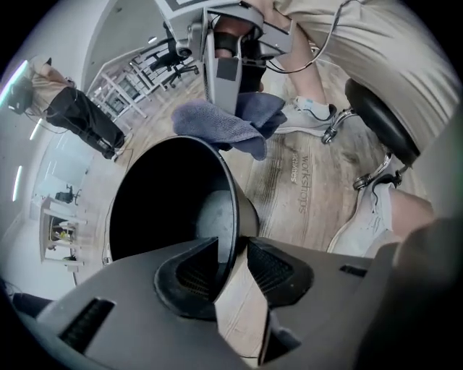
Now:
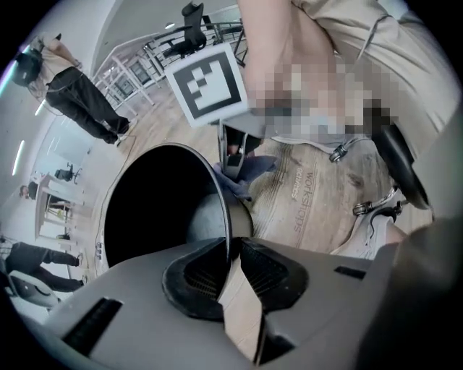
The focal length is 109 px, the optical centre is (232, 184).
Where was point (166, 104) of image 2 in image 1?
[158, 115]
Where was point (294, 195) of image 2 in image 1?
[293, 179]
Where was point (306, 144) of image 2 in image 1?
[297, 131]
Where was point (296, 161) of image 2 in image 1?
[291, 148]
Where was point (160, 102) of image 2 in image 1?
[152, 115]
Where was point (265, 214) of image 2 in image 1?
[268, 201]
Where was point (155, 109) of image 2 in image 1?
[148, 121]
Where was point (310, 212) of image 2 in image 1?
[312, 193]
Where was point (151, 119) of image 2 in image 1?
[146, 131]
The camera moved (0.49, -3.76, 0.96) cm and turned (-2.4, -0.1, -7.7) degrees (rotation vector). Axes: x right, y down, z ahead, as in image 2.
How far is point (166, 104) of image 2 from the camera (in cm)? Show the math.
Match in image 1: (158, 115)
Lens distortion: too large to triangulate
Estimated depth ≈ 77.9 cm
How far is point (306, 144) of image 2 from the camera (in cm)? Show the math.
Match in image 1: (297, 131)
Lens distortion: too large to triangulate
Estimated depth ≈ 35.6 cm
